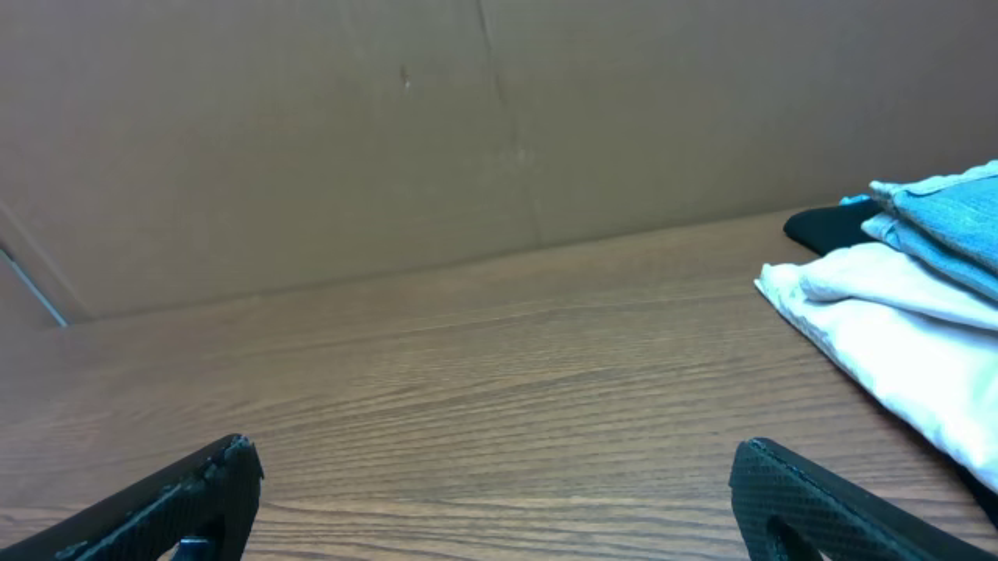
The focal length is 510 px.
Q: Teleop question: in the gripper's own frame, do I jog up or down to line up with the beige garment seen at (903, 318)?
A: down
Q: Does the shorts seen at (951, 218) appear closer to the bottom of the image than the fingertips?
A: no
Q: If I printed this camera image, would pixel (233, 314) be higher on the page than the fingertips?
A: yes
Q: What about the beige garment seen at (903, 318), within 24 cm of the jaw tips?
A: no
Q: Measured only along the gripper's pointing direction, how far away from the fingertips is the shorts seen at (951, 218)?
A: roughly 255 mm
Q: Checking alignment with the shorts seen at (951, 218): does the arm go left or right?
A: right
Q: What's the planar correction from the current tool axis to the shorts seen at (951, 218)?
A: right 307 mm, down 32 mm
